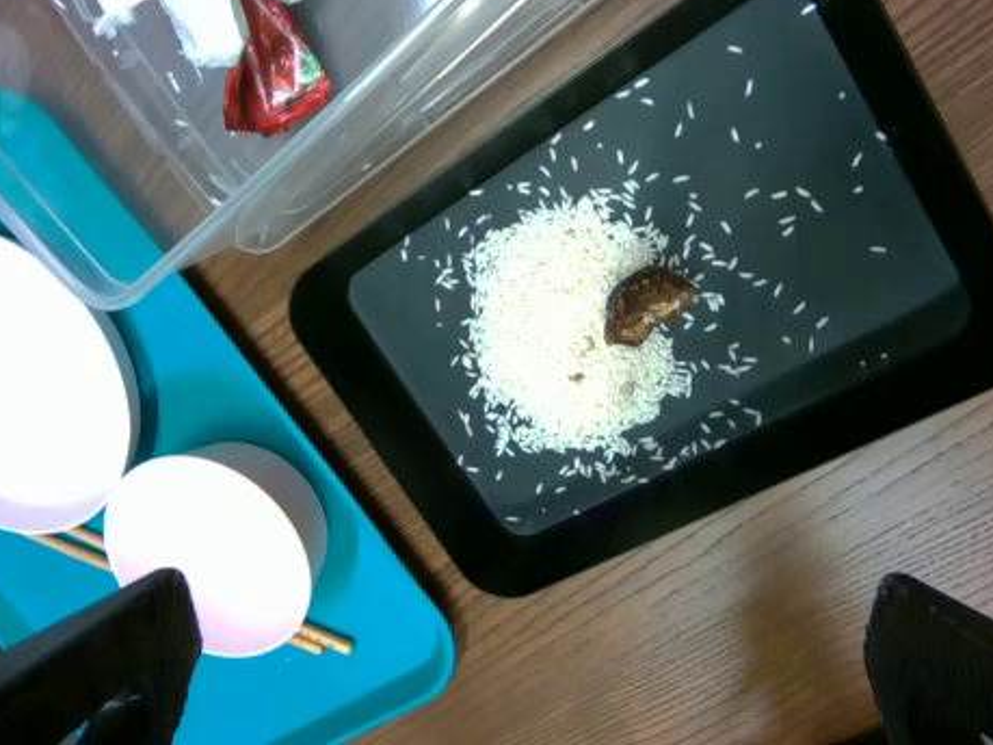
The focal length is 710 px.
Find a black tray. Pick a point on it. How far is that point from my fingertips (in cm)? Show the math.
Where the fingertips would meet: pixel (526, 611), depth ≈ 9.5 cm
Black tray: pixel (892, 265), depth ≈ 29.8 cm
Forward = object depth - fingertip depth = 29.8 - 9.5 = 20.3 cm
Right of the fingertips ≈ 15.6 cm
Down from the fingertips ≈ -7.2 cm
Distance = √(forward² + right² + down²) = √(20.3² + 15.6² + (-7.2)²) = 26.6 cm
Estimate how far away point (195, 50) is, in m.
0.273
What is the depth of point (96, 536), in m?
0.438
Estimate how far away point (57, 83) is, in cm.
35.5
